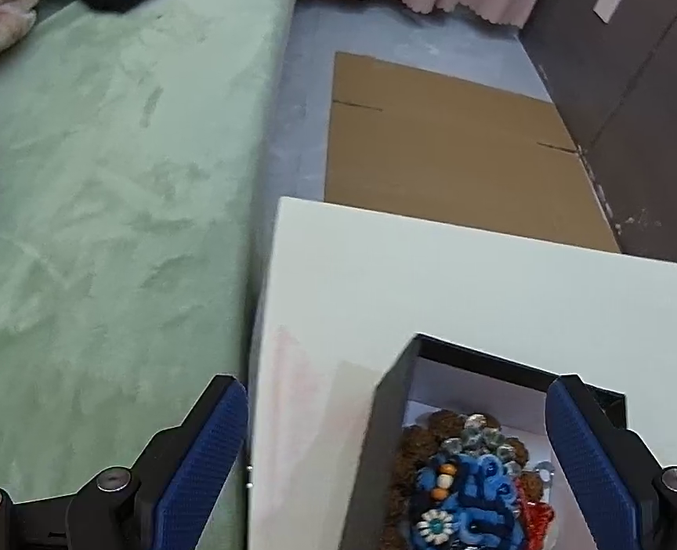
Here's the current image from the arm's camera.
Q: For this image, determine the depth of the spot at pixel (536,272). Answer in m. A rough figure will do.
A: about 0.29m
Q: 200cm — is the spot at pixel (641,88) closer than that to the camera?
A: yes
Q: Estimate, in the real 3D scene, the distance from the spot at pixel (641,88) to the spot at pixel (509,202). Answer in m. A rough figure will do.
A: about 0.44m
